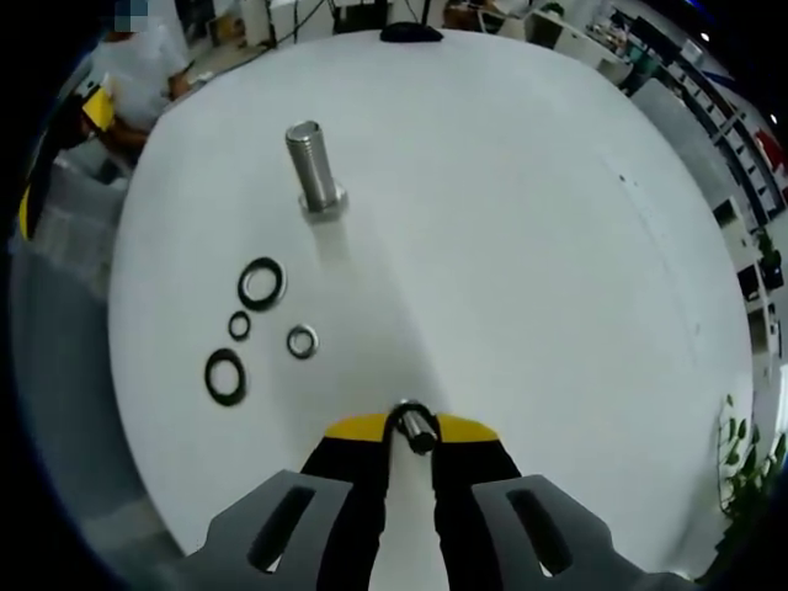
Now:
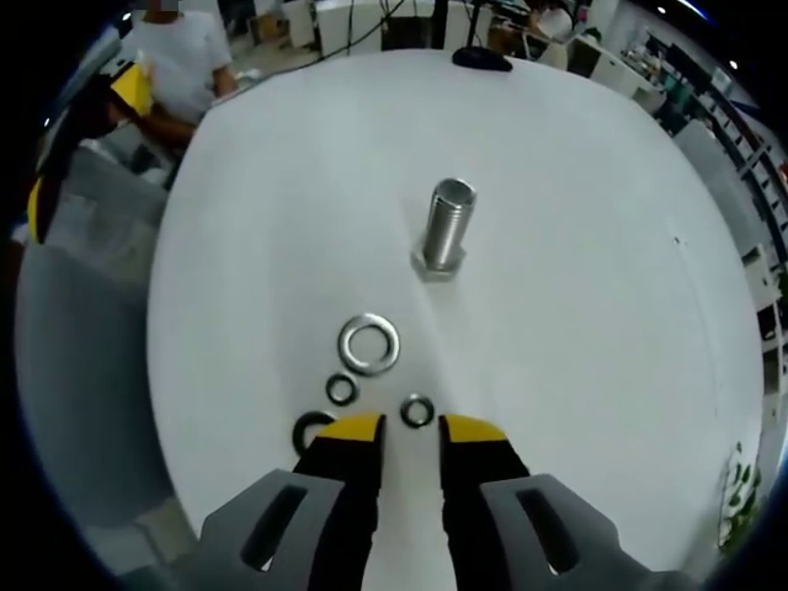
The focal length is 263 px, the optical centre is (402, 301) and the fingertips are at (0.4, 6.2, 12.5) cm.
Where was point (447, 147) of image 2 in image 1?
[378, 118]
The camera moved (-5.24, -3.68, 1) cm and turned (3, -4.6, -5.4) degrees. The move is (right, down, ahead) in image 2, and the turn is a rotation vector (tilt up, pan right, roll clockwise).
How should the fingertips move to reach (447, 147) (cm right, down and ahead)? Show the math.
In image 1: (378, 118)
Lens distortion: too large to triangulate
Depth by eye ≈ 19.9 cm
Right of the camera ≈ 3.9 cm
Down from the camera ≈ -13.6 cm
From the fingertips = (right, down, depth) - fingertips = (3.9, -13.6, 19.9) - (0.4, 6.2, 12.5) = (3.5, -19.8, 7.4) cm
Between the fingers? no
